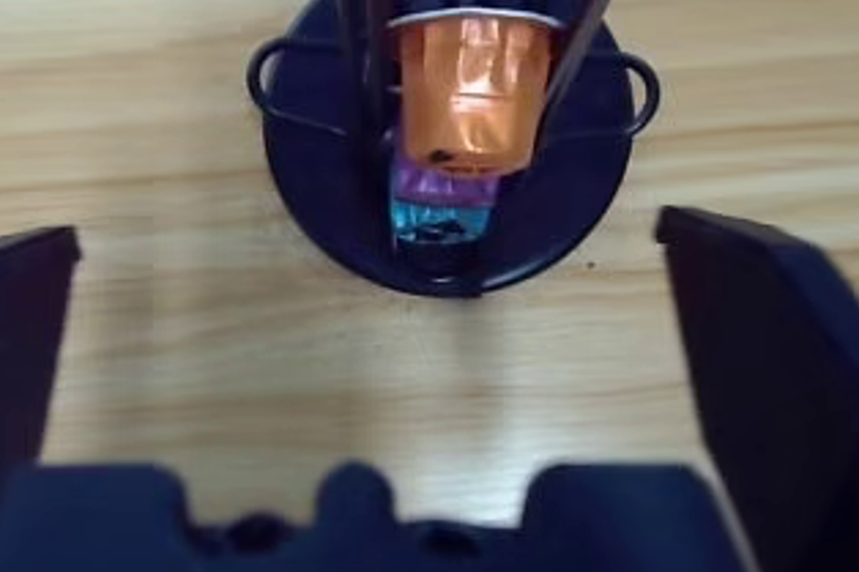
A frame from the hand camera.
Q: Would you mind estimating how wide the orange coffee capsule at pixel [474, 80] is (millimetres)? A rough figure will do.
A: The orange coffee capsule at pixel [474, 80]: about 27 mm.
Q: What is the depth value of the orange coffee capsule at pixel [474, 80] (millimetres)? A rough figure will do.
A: About 151 mm.
